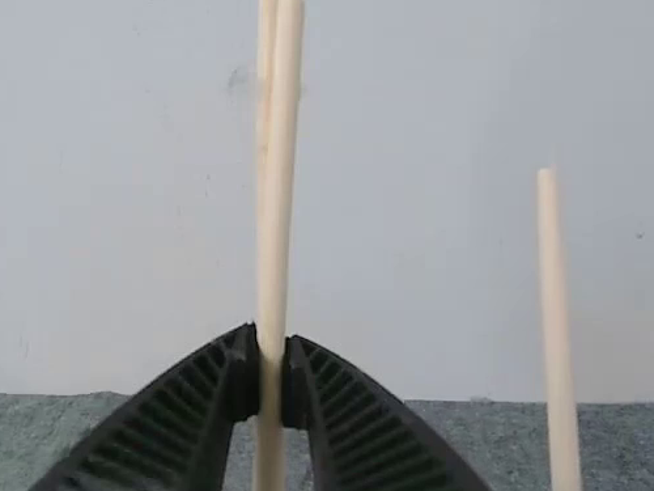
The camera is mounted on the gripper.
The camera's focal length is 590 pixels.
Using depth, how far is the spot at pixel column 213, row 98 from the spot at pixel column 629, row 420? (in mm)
330
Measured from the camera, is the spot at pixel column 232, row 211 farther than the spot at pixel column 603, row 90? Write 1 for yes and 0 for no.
1
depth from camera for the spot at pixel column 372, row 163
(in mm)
353
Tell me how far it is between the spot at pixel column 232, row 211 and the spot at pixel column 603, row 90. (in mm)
228
